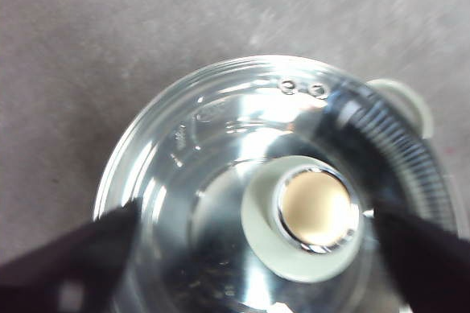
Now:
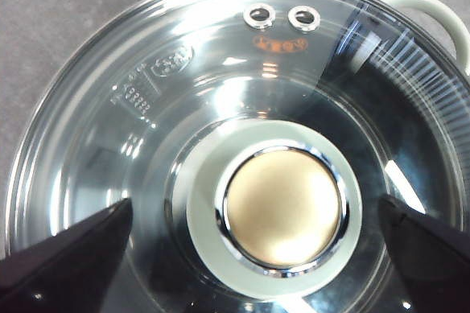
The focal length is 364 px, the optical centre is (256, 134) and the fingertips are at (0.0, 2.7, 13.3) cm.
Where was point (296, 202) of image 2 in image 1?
[325, 204]
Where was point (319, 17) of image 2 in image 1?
[329, 90]
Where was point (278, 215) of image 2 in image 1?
[314, 211]
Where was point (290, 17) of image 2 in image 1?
[309, 88]
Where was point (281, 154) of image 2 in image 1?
[314, 173]
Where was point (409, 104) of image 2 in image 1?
[382, 157]
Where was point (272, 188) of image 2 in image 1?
[310, 194]
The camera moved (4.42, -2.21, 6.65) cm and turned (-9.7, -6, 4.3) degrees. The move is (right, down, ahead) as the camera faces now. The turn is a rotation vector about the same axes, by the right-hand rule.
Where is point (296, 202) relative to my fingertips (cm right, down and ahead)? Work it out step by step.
Same point in image 1: (325, 204)
Lens distortion: small
With the camera's turn undone = (325, 204) rotated by (9.7, 6, -4.3) degrees = (367, 136)
Disparity in x = 367 − 296 = 71 px
Pixels from centre = 367 − 256 = 111 px
Depth = (focal length × move right − pixels from centre × move ahead) / disparity = (364 × 4.42 − 111 × 6.65) / 71 = (1608.88 − 738.15) / 71 = 870.73 / 71 = 12.3 cm
Right of the camera = (x − centre x) × depth / focal length = (296 − 256) × 12.3 / 364 = 1.4 cm
Down from the camera = (y − centre y) × depth / focal length = (202 − 134) × 12.3 / 364 = 2.3 cm
Offset = (right, down, depth) − fingertips = (1.4, 2.3, 12.3) − (0.0, 2.7, 13.3) = (1.4, -0.4, -1.0) cm
Between the fingers? yes
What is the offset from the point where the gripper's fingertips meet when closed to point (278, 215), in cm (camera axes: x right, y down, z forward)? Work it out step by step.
Same point in image 1: (314, 211)
Lens distortion: small
With the camera's turn undone = (314, 211) rotated by (9.7, 6, -4.3) degrees = (356, 143)
Disparity in x = 356 − 278 = 78 px
Pixels from centre = 356 − 256 = 100 px
Depth = (focal length × move right − pixels from centre × move ahead) / disparity = (364 × 4.42 − 100 × 6.65) / 78 = (1608.88 − 665) / 78 = 943.88 / 78 = 12.1 cm
Right of the camera = (x − centre x) × depth / focal length = (278 − 256) × 12.1 / 364 = 0.7 cm
Down from the camera = (y − centre y) × depth / focal length = (215 − 134) × 12.1 / 364 = 2.7 cm
Offset = (right, down, depth) − fingertips = (0.7, 2.7, 12.1) − (0.0, 2.7, 13.3) = (0.7, 0.0, -1.2) cm
Between the fingers? yes
